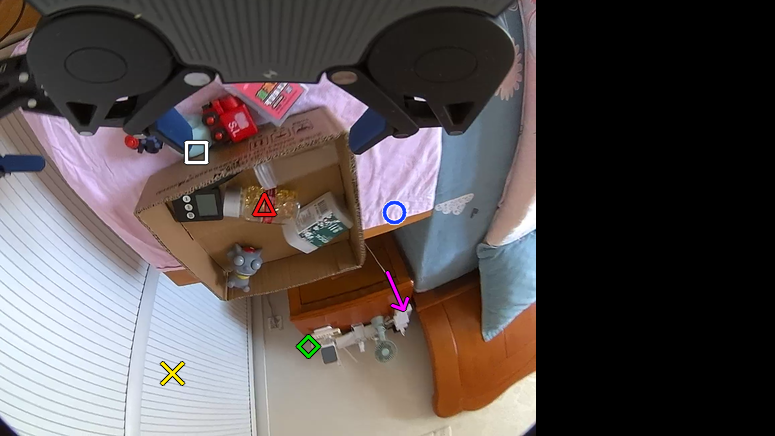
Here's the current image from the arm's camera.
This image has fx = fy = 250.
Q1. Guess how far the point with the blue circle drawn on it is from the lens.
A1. 0.405m.

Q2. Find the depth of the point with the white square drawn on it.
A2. 0.284m.

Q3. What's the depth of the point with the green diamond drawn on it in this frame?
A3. 1.135m.

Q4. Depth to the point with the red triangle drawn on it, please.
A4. 0.294m.

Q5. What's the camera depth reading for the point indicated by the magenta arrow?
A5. 0.856m.

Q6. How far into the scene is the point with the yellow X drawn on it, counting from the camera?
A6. 0.618m.

